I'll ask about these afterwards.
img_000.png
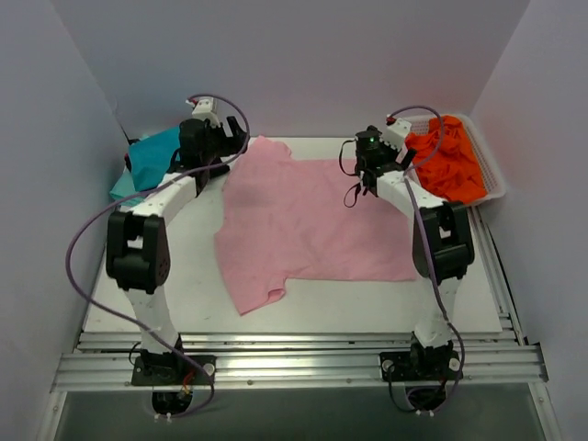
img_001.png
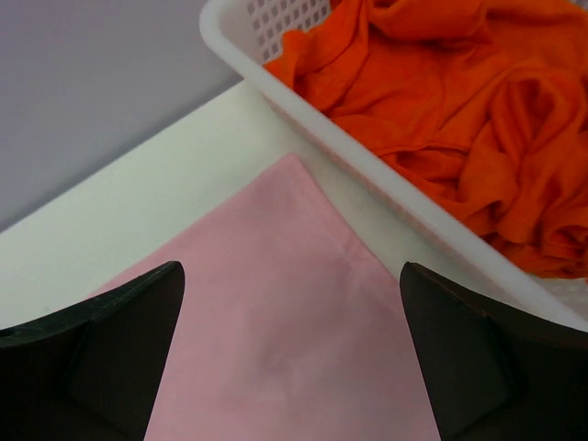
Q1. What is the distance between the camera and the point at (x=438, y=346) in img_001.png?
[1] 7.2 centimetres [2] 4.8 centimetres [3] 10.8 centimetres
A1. 3

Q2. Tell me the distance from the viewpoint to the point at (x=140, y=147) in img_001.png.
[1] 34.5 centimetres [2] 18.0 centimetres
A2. 1

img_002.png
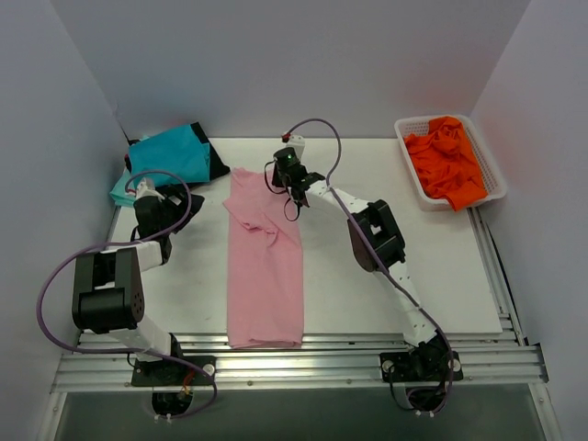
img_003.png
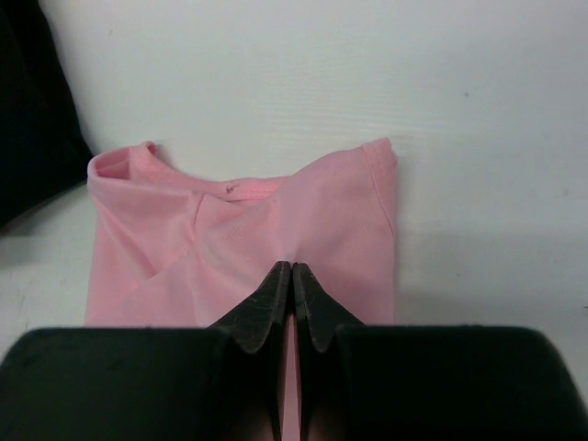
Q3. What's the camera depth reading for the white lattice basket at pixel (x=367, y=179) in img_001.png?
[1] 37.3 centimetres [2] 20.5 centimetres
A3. 2

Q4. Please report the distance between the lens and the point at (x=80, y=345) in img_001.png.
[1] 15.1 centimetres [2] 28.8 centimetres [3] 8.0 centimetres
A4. 3

